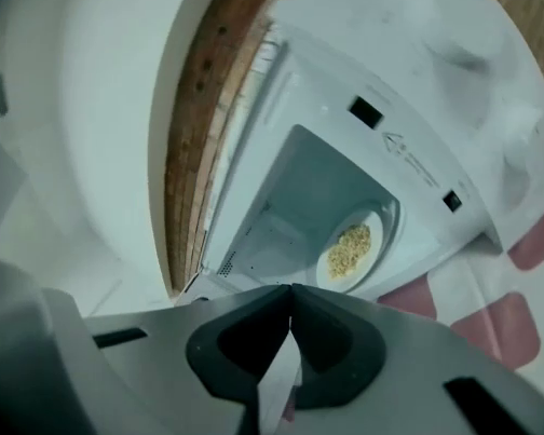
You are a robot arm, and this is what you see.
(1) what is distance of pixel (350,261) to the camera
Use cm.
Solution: 23.3 cm.
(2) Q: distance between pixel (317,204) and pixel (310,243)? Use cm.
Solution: The distance is about 11.8 cm.
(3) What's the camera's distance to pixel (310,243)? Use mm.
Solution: About 460 mm from the camera.
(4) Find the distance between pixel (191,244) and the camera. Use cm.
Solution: 104.0 cm or so.
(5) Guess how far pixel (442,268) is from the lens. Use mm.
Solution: 126 mm, roughly.
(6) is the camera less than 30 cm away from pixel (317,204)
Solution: no
